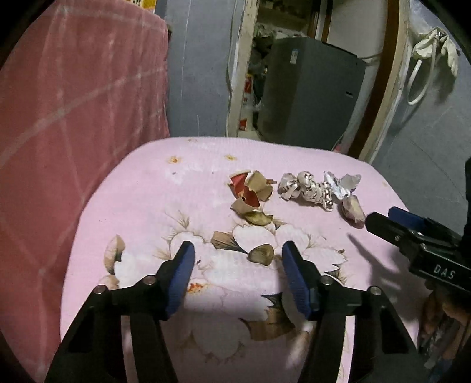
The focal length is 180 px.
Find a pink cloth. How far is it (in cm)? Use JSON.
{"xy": [99, 100], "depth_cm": 14.8}
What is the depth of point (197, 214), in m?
0.151
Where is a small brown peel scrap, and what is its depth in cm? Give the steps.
Location: (250, 188)
Edge pixels: (252, 171), (252, 223)
Size in pixels = 223 - 171 = 52 px
Real size ≈ 4.6 cm
Depth = focal length · real size / size in pixels = 180 · 4.6 / 52 = 15.9 cm
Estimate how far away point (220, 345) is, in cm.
7.8
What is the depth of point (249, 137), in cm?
143.4
